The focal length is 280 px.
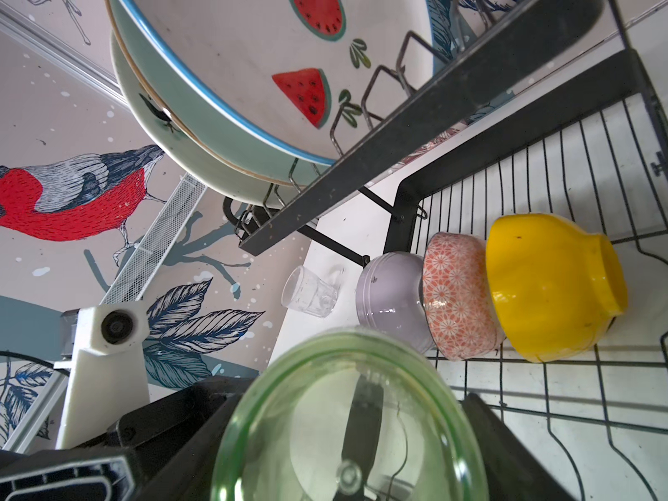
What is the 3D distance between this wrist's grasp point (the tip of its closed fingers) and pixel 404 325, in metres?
0.190

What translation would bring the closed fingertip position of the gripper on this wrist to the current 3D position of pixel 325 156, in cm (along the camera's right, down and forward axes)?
(-1.0, -9.4, 4.8)

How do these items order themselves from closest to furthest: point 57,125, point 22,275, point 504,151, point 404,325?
1. point 404,325
2. point 504,151
3. point 22,275
4. point 57,125

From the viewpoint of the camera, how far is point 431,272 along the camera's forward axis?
0.757 ft

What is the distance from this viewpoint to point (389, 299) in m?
0.277

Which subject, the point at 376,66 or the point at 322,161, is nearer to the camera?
the point at 322,161

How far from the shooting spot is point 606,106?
26.1cm

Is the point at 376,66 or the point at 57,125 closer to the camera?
the point at 376,66

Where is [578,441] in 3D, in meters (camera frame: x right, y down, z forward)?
(0.182, 0.132, 0.196)

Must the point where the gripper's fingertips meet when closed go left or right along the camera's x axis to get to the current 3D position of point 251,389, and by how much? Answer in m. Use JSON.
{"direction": "left", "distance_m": 0.027}

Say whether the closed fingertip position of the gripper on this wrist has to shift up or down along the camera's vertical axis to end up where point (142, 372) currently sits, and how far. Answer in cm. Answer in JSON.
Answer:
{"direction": "down", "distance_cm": 3.4}

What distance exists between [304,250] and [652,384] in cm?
81.4

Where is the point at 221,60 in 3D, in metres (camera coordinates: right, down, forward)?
(-0.050, -0.080, 0.129)

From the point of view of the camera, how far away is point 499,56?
3.15 inches

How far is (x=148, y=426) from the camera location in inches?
7.77

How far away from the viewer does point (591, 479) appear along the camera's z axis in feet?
0.602

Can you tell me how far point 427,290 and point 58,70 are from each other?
91.7cm

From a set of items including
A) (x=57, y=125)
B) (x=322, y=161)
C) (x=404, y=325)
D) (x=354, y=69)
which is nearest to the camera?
(x=322, y=161)

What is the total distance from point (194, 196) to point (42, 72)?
38.3 centimetres

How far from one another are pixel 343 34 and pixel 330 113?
5.4 cm

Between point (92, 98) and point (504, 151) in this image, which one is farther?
point (92, 98)

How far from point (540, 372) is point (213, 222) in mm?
772

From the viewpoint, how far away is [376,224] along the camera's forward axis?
58.6cm

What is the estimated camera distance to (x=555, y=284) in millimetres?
168

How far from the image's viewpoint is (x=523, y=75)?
0.268 ft

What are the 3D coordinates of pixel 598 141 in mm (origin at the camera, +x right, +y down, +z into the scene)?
(269, -104, 264)

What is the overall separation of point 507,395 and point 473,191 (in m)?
0.241
